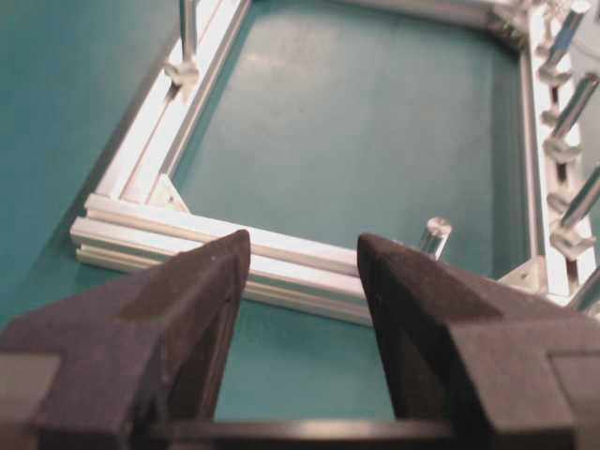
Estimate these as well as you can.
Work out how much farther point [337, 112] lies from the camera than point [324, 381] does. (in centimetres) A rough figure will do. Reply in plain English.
With point [324, 381] set to zero depth, point [337, 112] sits at 14 centimeters.
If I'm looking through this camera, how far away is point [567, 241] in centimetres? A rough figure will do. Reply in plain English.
From where the picture was taken, point [567, 241] is about 36 centimeters away.
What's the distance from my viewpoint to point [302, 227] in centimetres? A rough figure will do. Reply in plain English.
Measured from the camera, point [302, 227] is 39 centimeters away.
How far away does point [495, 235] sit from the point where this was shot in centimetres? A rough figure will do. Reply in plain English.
The photo places point [495, 235] at a depth of 40 centimeters.
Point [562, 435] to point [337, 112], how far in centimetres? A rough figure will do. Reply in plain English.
Point [337, 112] lies at a distance from point [562, 435] of about 41 centimeters.
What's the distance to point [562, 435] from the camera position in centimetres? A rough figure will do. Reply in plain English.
The distance between the lens and point [562, 435] is 6 centimeters.
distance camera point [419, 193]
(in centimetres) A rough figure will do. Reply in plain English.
Along the camera's viewing axis, point [419, 193] is 41 centimeters out.
